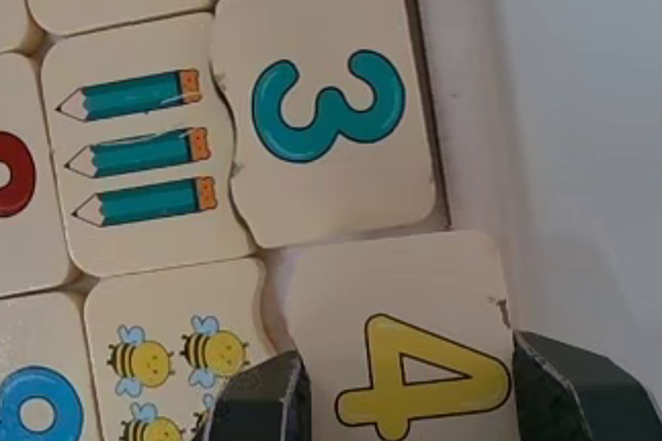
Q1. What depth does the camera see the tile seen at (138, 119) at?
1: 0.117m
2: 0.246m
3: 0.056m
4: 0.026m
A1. 1

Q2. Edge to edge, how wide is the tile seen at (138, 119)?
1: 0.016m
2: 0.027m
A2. 2

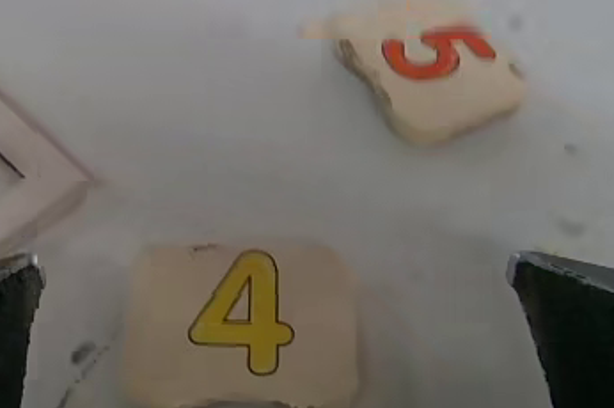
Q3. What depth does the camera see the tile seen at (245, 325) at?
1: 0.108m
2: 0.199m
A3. 1

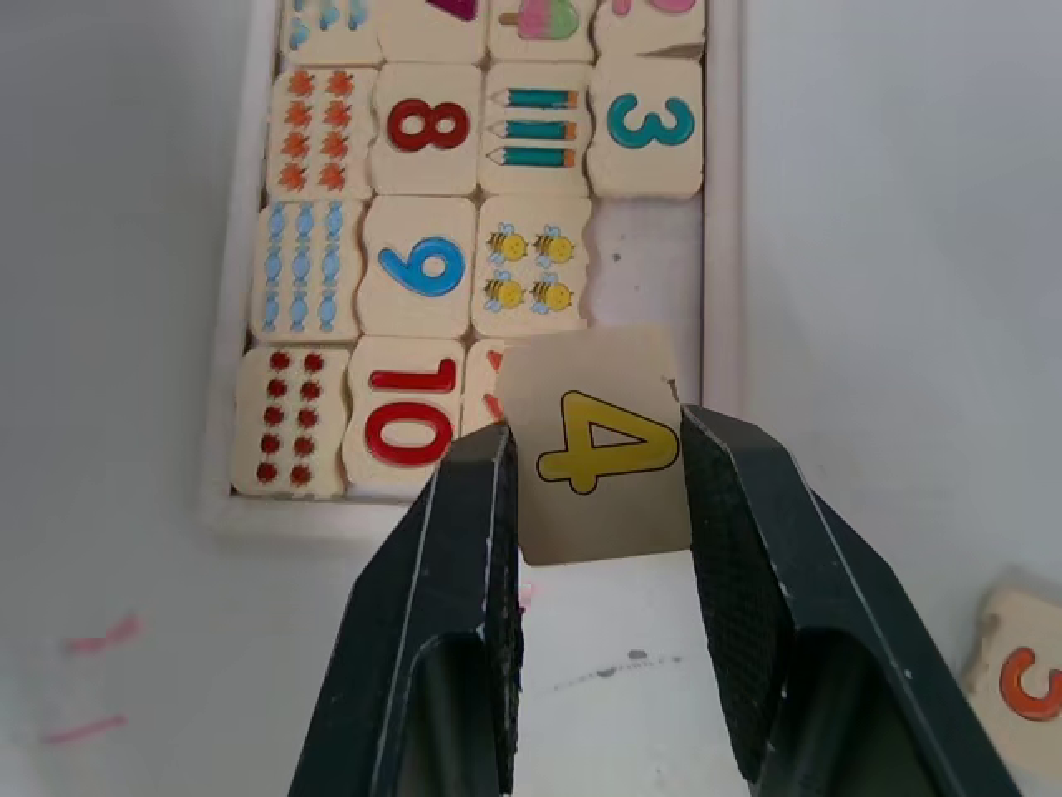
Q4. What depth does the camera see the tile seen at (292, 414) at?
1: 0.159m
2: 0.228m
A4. 1

